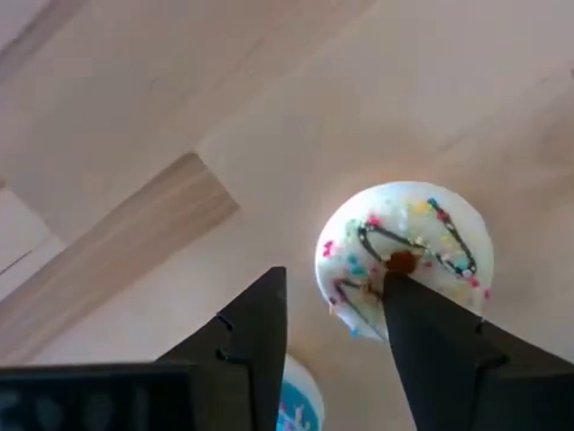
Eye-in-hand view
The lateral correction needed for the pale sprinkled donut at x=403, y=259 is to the right.
